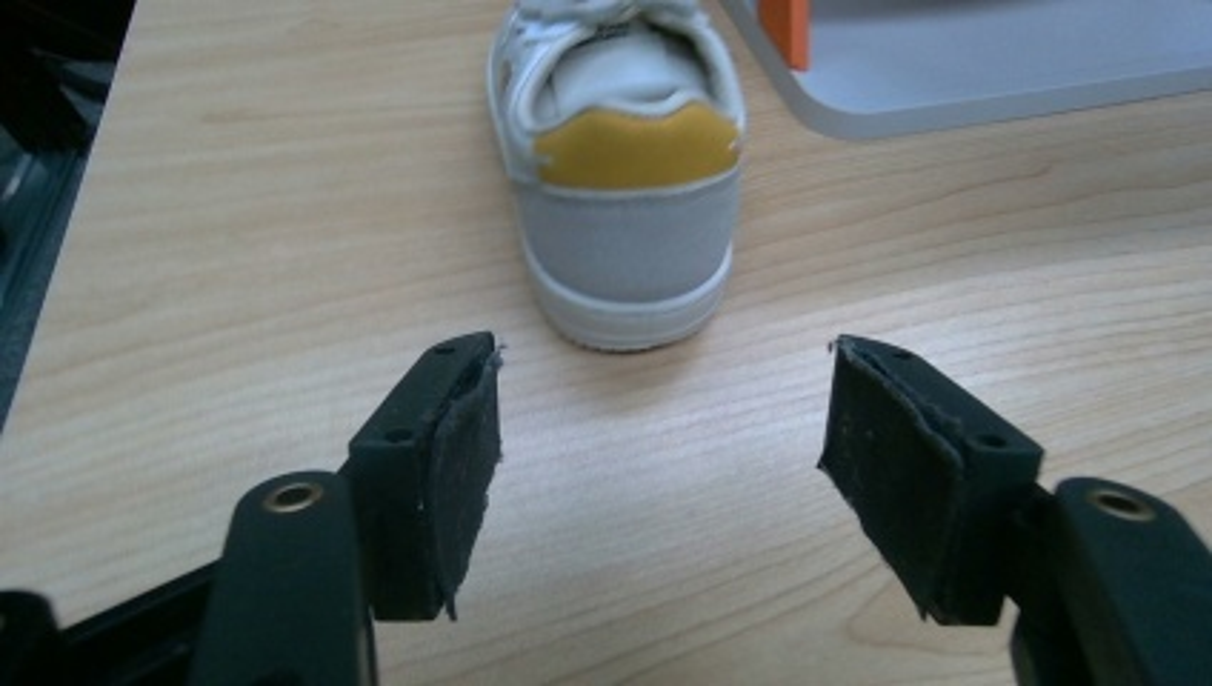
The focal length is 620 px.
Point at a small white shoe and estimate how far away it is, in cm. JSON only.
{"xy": [616, 104], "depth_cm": 13.1}
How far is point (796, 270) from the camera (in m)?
0.20
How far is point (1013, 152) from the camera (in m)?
0.24
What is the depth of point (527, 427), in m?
0.17
